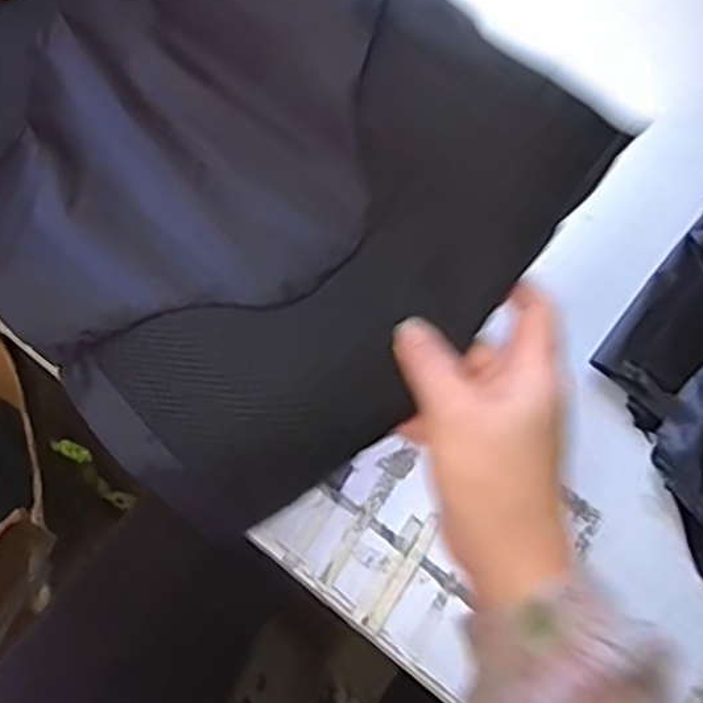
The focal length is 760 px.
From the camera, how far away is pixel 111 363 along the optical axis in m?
0.377

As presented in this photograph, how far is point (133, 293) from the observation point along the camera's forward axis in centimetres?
38.1

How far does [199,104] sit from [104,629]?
401mm

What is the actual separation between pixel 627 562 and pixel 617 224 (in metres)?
0.252

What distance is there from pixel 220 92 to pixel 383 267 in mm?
131

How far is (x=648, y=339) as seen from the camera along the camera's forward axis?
1.908ft

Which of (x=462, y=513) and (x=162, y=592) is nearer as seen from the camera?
(x=462, y=513)

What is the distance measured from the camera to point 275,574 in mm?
608

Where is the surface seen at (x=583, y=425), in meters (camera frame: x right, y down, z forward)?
(0.155, 0.045, 0.569)

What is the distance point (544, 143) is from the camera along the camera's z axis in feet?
1.216

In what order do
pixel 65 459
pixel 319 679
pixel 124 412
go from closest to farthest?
1. pixel 124 412
2. pixel 65 459
3. pixel 319 679

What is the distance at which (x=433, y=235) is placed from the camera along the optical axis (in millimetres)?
388

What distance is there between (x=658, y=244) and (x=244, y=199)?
370 mm

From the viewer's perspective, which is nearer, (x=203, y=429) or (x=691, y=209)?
(x=203, y=429)

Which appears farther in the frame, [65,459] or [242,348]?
[65,459]

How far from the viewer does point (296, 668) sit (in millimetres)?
1168

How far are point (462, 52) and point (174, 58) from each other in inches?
6.29

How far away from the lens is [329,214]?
0.392 m

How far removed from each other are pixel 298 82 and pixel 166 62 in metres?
0.082

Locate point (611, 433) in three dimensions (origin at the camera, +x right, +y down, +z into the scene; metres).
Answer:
(0.172, 0.049, 0.566)

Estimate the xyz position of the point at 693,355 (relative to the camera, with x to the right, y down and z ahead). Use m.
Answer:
(0.231, -0.003, 0.573)

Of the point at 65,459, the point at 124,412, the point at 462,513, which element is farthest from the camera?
the point at 65,459

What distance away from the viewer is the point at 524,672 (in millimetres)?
316
